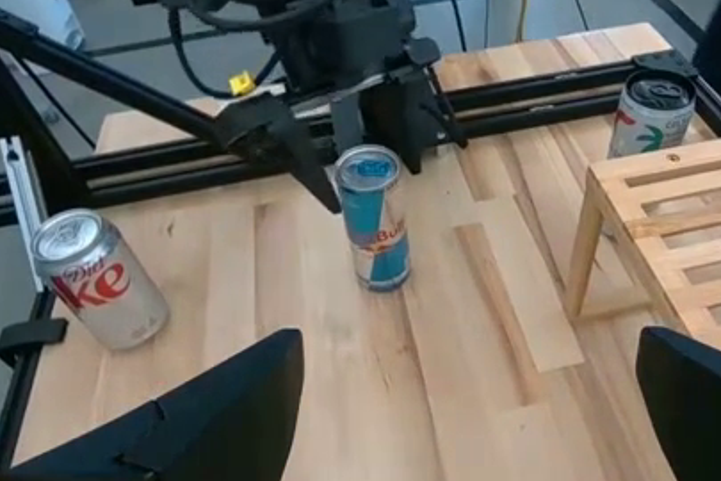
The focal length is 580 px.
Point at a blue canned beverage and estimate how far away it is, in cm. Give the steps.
Location: (365, 175)
Endpoints: (345, 220), (403, 214)
Size in pixels = √((403 − 345)² + (220 − 214)²) = 58 px
Physical size ≈ 4.8 cm
Depth = focal length × physical size ÷ size in pixels = 580 × 4.8 ÷ 58 = 48.0 cm
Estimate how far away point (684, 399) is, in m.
0.090
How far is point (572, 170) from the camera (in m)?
0.631
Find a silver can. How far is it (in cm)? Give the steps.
Location: (89, 266)
Endpoints: (51, 218), (147, 338)
Size in pixels = √((147 − 51)² + (338 − 218)²) = 154 px
Physical size ≈ 12.6 cm
Depth = focal length × physical size ÷ size in pixels = 580 × 12.6 ÷ 154 = 47.5 cm
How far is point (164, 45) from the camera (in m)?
2.583
